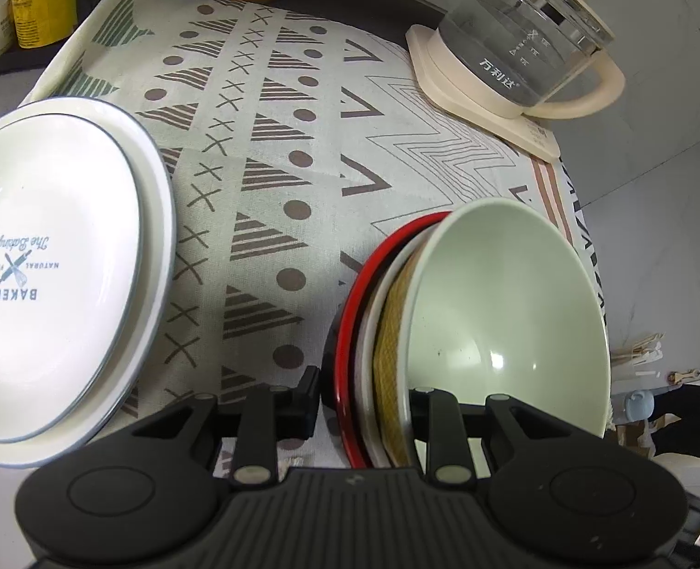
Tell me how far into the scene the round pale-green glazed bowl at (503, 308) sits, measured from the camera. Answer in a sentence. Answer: The round pale-green glazed bowl at (503, 308) sits about 0.185 meters away.
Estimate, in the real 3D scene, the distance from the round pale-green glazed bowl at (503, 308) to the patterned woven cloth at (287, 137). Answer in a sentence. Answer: The distance is about 0.186 meters.
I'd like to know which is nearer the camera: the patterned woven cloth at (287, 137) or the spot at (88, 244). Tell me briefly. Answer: The spot at (88, 244), I think.
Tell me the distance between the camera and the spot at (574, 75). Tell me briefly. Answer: Looks like 0.266 meters.
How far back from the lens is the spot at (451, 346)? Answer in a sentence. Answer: The camera is 0.187 meters from the spot at (451, 346).
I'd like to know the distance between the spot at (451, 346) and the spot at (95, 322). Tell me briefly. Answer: roughly 0.186 meters
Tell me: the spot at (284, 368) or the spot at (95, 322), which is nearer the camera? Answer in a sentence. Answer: It looks like the spot at (95, 322) is nearer.
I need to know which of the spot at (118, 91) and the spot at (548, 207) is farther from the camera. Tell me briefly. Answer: the spot at (548, 207)
